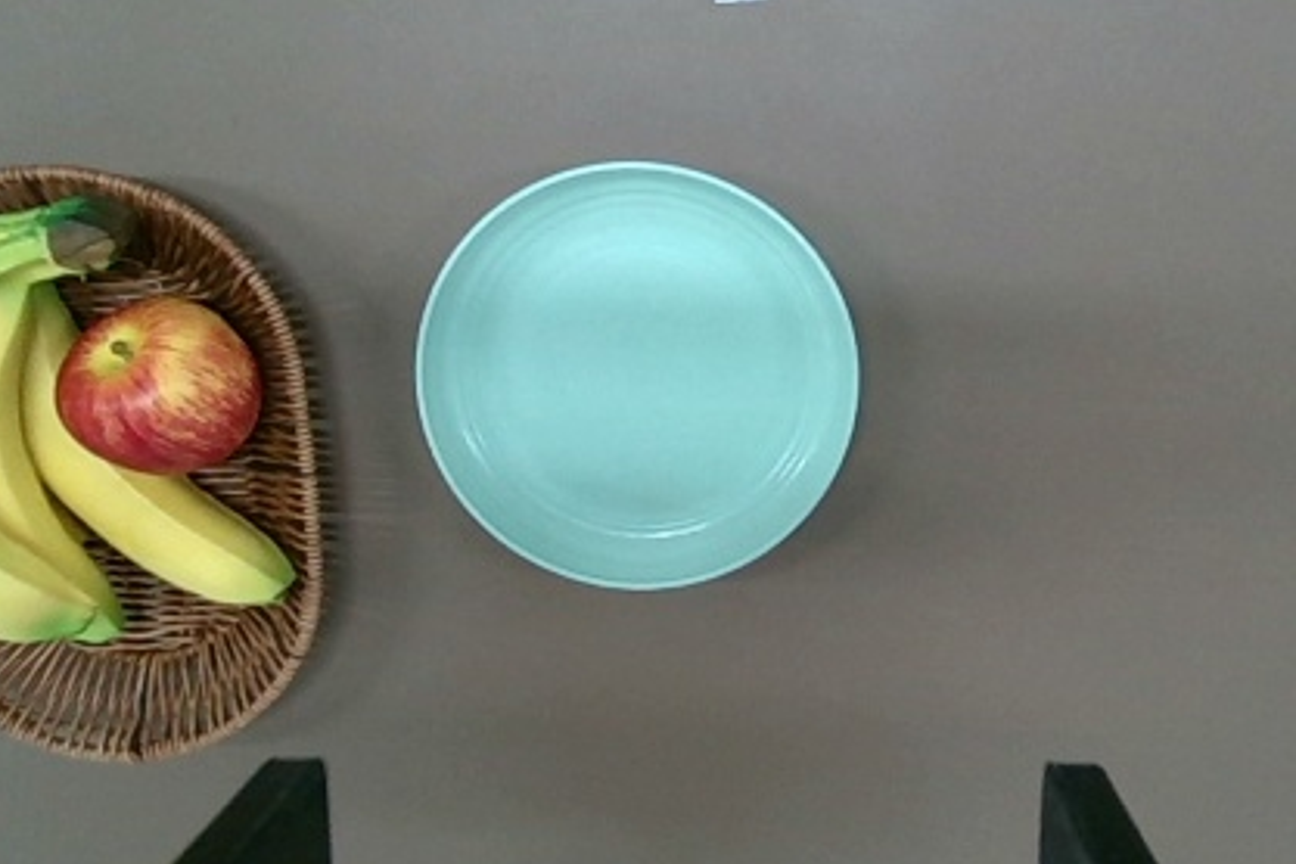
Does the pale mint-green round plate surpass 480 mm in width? no
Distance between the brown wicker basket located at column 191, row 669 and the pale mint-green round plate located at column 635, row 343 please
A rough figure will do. 270 mm
